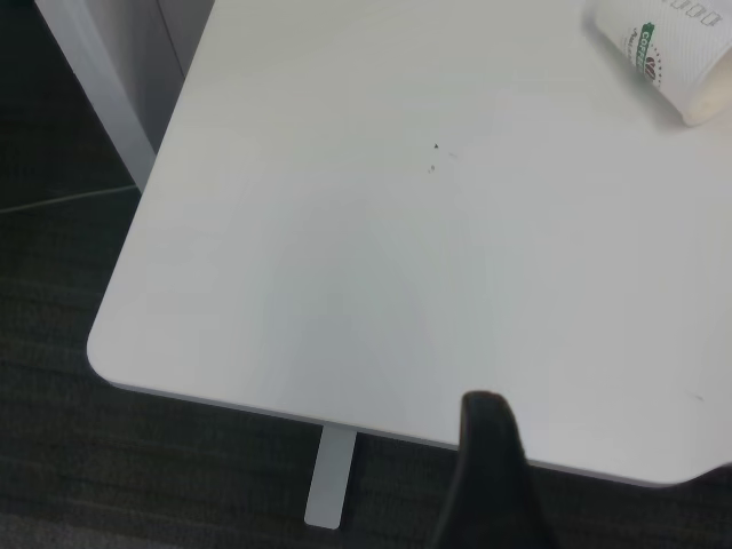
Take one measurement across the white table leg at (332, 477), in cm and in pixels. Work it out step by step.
True size: about 6.7 cm
Endpoints: (313, 474), (347, 480)
Apparent size = sqrt((347 - 313)^2 + (480 - 474)^2) = 35 px
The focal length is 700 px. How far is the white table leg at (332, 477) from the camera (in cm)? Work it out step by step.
Distance from the camera = focal length * true size / apparent size = 700 * 6.7 / 35 = 134.0 cm
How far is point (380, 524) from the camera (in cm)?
135.3
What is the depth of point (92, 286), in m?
1.595
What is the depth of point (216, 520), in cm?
137.3
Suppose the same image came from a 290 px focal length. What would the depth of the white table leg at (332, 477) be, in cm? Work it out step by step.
Distance from the camera = focal length * true size / apparent size = 290 * 6.7 / 35 = 55.5 cm
